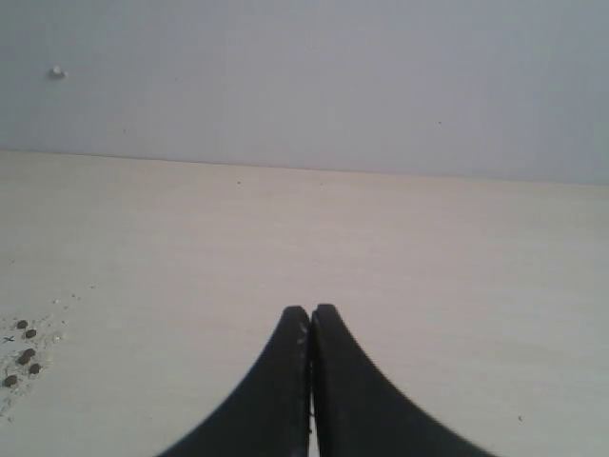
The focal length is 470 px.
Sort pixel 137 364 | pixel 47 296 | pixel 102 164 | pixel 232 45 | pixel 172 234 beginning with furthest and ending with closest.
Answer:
pixel 102 164 > pixel 232 45 > pixel 172 234 > pixel 47 296 > pixel 137 364

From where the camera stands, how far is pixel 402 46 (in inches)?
23.06

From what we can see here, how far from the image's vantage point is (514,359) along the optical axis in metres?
0.383

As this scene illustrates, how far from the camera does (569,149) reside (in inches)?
24.82

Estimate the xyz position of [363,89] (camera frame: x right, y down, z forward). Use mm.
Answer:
(80, -159, 622)

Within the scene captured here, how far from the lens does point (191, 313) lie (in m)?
0.418

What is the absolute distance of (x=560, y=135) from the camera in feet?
2.042

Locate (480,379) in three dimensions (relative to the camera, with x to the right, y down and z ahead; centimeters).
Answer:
(13.6, 13.0, 36.4)

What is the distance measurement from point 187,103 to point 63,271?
11.88 inches

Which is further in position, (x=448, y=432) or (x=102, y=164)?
(x=102, y=164)

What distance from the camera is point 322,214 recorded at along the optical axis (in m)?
0.579

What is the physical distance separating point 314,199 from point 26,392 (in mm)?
376

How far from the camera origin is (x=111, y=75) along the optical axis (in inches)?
25.97

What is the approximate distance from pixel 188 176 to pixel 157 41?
7.18 inches

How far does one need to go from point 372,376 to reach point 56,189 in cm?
62.4

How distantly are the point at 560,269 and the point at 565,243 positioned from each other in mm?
58

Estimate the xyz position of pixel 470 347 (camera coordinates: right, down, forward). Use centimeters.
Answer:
(13.9, 11.4, 39.3)

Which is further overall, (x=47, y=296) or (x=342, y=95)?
(x=342, y=95)

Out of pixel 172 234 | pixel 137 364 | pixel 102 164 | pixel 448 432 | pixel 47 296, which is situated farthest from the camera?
pixel 102 164

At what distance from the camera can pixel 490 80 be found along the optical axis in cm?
59.5

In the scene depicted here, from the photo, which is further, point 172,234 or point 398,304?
point 172,234

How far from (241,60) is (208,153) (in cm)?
15.2

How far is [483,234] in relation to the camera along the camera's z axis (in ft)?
1.794
